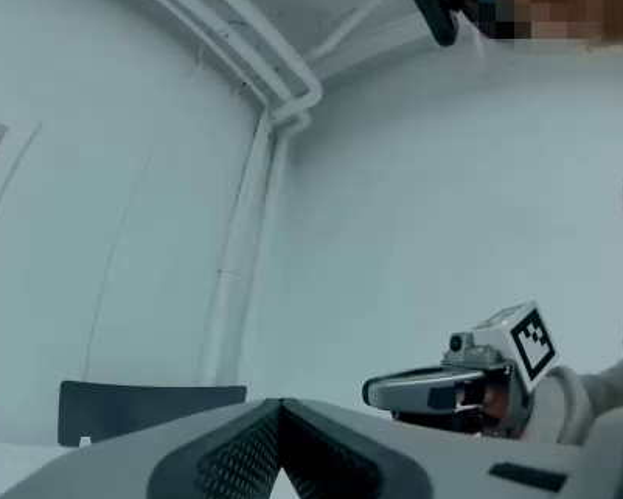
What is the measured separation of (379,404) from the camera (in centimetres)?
17.5

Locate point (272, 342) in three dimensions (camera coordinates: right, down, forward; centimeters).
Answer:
(-22.3, 54.9, 129.3)

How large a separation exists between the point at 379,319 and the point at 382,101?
1684 mm

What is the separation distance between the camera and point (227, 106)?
54.48 inches

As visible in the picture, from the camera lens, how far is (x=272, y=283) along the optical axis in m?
1.417

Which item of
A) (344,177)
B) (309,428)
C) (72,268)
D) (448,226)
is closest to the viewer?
(309,428)

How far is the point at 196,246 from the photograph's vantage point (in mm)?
1079

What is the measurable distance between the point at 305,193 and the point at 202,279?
38.13 inches

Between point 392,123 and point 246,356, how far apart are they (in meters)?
1.823

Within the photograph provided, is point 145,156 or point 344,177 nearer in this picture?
point 145,156

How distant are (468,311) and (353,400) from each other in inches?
27.10

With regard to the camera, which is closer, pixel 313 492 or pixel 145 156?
pixel 313 492

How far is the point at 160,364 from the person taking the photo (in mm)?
809

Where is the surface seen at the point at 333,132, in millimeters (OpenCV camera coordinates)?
(188, -947, 1867)

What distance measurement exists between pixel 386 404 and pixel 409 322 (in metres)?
1.008

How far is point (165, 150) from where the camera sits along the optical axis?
0.992 m

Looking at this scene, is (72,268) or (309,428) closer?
(309,428)

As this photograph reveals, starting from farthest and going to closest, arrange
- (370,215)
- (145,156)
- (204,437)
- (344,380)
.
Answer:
(370,215)
(344,380)
(145,156)
(204,437)

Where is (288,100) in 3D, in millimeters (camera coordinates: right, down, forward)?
(-136, -1034, 1522)

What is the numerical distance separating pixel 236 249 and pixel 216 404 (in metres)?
0.786

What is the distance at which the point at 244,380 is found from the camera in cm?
108.1

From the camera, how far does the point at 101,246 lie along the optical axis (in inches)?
27.59

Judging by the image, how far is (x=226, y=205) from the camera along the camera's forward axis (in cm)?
127.6
